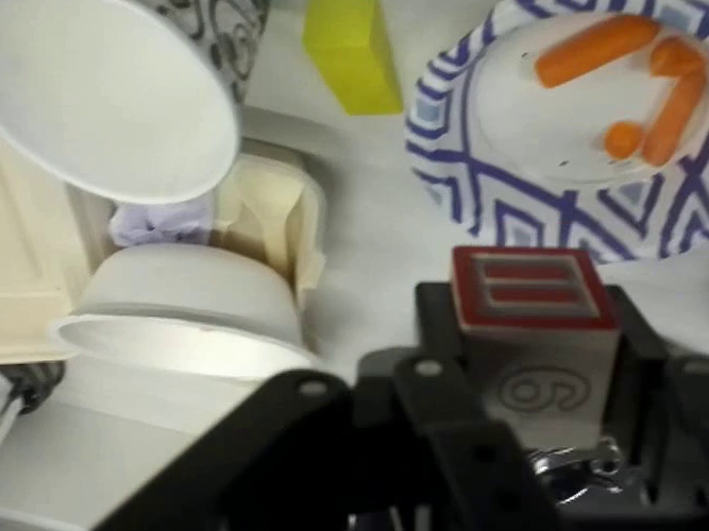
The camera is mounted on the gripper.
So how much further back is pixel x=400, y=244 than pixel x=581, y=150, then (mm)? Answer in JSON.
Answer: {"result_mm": 82}
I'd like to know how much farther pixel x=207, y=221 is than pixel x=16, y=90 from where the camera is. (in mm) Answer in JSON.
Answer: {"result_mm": 196}
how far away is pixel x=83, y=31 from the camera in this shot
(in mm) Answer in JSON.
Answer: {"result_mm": 244}
